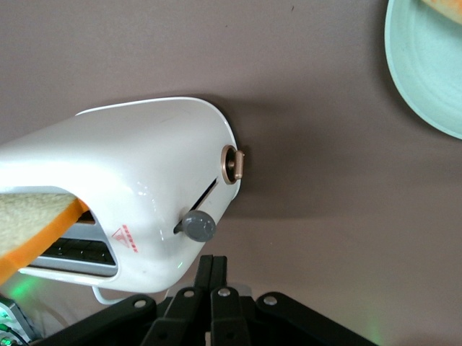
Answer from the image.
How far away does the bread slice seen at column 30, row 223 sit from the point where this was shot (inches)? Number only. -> 8
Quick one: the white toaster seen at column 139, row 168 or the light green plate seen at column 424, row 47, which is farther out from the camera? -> light green plate
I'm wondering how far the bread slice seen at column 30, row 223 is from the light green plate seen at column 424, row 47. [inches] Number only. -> 13
